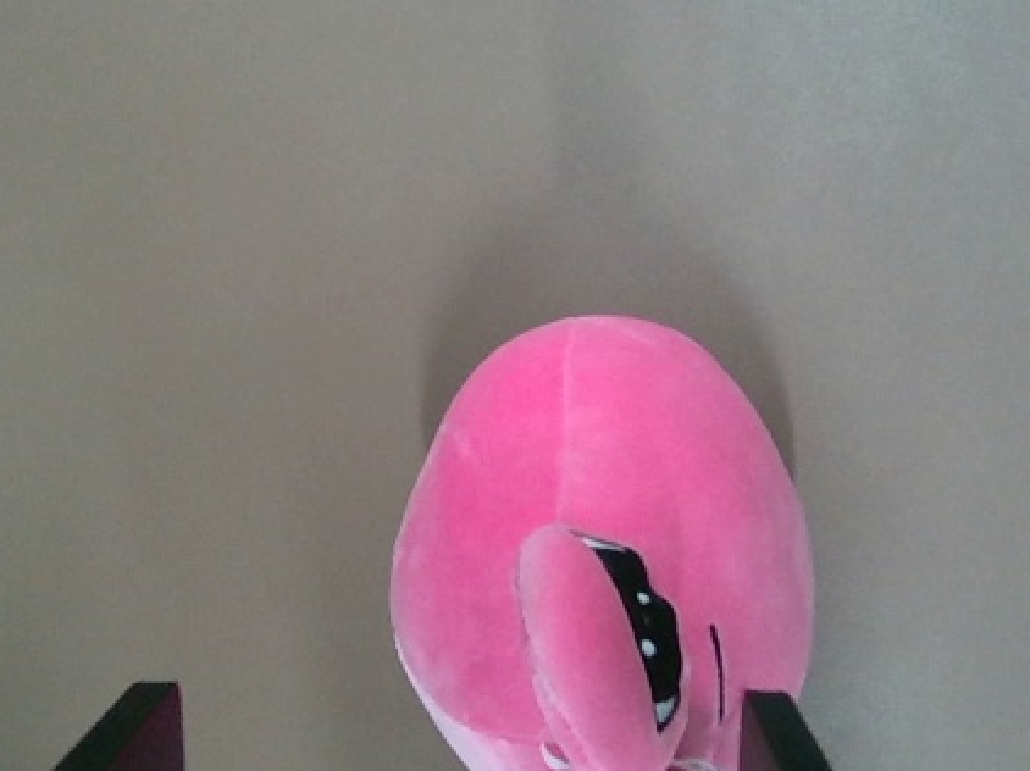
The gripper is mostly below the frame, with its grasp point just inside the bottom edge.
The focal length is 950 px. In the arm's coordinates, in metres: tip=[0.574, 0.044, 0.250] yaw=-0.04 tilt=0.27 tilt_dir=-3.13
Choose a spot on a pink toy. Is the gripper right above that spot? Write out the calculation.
Pink toy: at (604, 574)
Where the gripper would land: (535, 645)
Error right in the picture ≈ 0.012 m
Error up in the picture ≈ 0.010 m
Picture right, in the arm's axes = (cos(yaw), sin(yaw)) = (cos(-0.04), sin(-0.04)) = (0.999, -0.040)
Picture up, in the arm's axes = (-sin(yaw), cos(yaw)) = (0.040, 0.999)
Move = error right × picture right + error up × picture up = 0.012 × (0.999, -0.040) + 0.010 × (0.040, 0.999) = (0.012, 0.010) m
New position = tip + move = (0.574, 0.044) + (0.012, 0.010) = (0.586, 0.054) m
Length of the move = √(0.012² + 0.010²) = 0.016 m
Lined up (within 0.02 m)? 0.016 < 0.02, so yes
